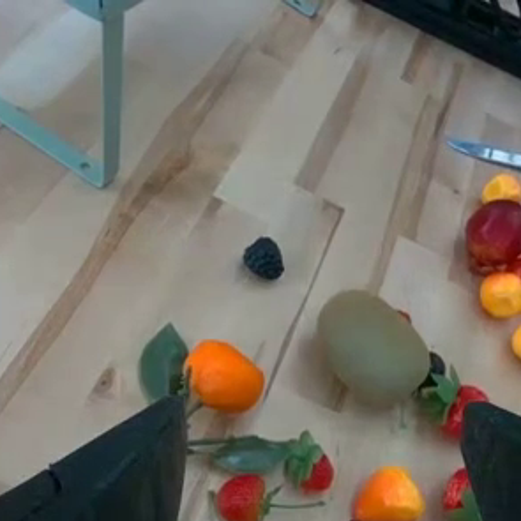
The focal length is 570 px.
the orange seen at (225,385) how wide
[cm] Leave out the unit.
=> 4.2
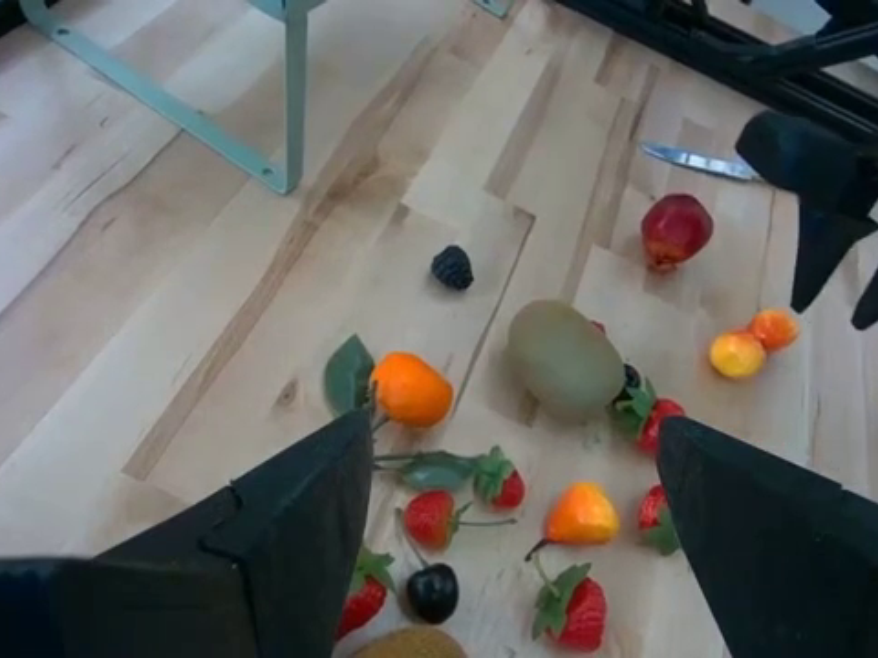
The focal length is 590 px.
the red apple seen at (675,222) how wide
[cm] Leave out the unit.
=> 4.8
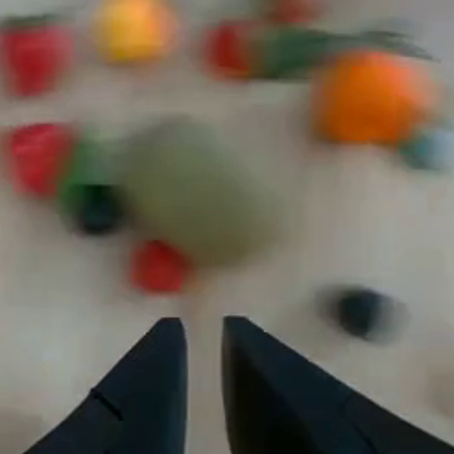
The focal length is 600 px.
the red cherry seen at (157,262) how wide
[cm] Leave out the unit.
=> 2.2
